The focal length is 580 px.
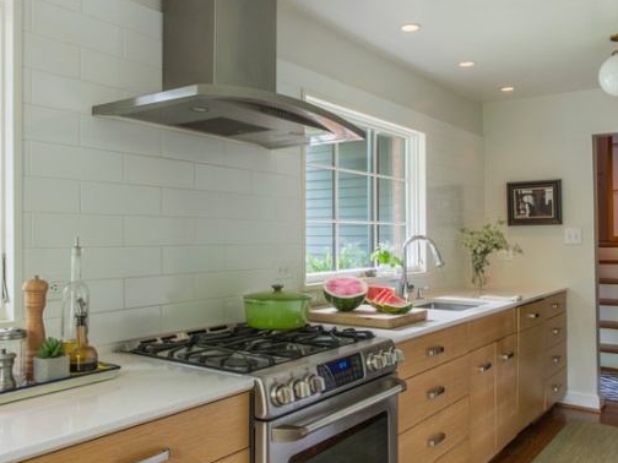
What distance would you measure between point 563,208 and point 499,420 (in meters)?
1.89

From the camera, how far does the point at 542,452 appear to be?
327cm

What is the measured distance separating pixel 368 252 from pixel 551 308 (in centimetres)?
137

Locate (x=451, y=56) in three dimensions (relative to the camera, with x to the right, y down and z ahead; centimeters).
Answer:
(83, -102, 335)

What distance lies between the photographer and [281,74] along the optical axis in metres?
2.55

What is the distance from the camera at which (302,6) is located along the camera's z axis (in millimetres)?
2597

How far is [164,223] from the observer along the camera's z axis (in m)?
2.06

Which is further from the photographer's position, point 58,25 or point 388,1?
point 388,1

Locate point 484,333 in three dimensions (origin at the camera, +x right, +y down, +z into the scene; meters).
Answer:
(0.87, 0.51, 2.86)

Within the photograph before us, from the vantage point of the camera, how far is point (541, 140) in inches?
171

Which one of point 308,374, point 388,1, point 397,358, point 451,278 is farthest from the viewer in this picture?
point 451,278

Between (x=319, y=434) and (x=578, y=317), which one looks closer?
(x=319, y=434)

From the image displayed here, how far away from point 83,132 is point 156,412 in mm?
970

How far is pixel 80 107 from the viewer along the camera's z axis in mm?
1792

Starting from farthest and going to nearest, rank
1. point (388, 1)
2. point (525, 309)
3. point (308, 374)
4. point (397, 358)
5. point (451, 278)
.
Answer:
1. point (451, 278)
2. point (525, 309)
3. point (388, 1)
4. point (397, 358)
5. point (308, 374)

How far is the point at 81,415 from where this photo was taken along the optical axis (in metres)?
1.19

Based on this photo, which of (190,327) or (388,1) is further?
(388,1)

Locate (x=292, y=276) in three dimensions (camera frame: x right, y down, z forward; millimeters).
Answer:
(-76, 205, 2650)

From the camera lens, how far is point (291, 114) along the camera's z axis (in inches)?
75.4

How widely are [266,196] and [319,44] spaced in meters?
0.86

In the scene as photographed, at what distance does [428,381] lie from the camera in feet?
7.71

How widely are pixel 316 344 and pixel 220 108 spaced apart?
0.81m

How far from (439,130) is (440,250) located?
2.69ft
